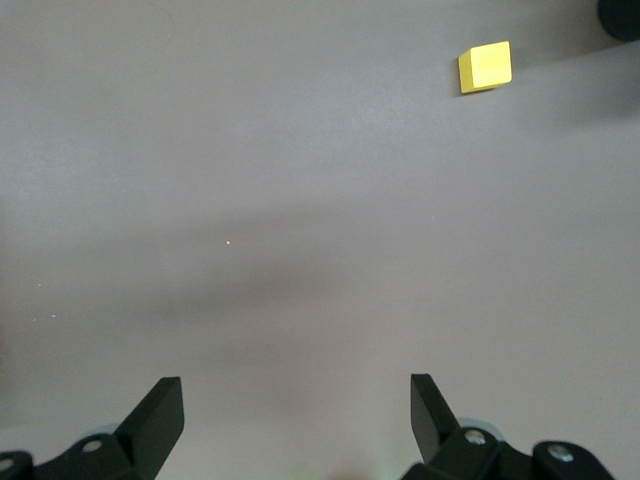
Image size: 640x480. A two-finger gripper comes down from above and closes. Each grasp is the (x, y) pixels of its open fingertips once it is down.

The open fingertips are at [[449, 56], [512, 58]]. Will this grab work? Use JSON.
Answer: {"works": true}

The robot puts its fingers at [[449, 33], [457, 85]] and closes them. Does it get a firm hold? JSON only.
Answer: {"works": false, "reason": "slips"}

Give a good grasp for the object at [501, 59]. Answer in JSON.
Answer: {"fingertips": [[470, 39], [495, 99]]}

